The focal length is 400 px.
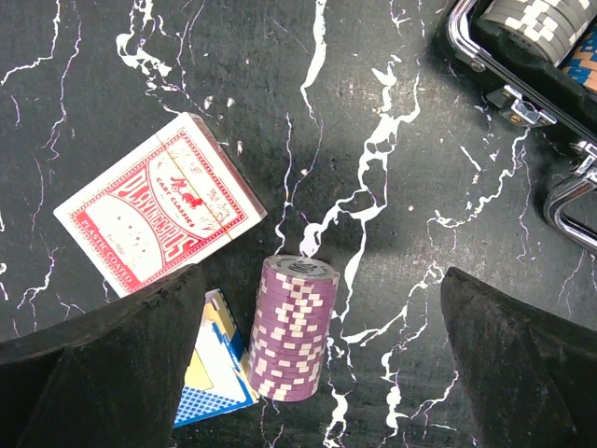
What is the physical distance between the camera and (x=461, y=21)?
6.57 inches

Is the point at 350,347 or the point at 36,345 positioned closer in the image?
the point at 36,345

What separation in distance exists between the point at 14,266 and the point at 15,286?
0.012 metres

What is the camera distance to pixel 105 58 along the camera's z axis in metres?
0.218

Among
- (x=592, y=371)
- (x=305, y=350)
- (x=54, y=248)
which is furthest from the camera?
(x=54, y=248)

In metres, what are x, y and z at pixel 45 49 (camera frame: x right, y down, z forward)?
(-0.132, -0.091, 0.220)

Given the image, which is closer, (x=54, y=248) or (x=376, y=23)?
(x=376, y=23)

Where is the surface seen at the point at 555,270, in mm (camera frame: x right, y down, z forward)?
(145, 26, 216)

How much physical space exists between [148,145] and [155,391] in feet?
0.436

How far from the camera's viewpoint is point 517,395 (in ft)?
0.282

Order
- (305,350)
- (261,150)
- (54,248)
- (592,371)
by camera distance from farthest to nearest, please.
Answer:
(54,248), (261,150), (305,350), (592,371)

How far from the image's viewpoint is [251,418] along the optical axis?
25.4 centimetres

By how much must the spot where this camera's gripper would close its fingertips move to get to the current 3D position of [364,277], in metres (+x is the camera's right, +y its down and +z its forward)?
(0.029, 0.011, 0.079)

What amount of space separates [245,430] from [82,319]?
195 mm

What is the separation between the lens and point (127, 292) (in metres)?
0.223

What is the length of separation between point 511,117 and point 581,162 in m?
0.038

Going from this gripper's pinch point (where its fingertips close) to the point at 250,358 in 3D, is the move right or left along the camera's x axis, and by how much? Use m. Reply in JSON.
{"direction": "left", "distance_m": 0.034}

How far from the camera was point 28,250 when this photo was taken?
0.803 feet

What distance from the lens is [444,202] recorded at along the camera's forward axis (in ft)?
0.706

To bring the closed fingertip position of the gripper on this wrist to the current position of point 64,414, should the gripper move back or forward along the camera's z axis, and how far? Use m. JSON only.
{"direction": "back", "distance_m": 0.076}

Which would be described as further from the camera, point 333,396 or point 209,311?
point 333,396

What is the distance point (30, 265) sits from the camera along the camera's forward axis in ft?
0.810

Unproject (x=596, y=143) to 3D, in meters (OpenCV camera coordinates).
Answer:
(0.132, -0.036, 0.169)

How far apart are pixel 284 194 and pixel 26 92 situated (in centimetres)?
14.9

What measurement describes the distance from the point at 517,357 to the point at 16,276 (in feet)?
0.888

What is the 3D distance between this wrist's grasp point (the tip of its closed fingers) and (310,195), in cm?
8.1

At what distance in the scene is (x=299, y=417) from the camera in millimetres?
251
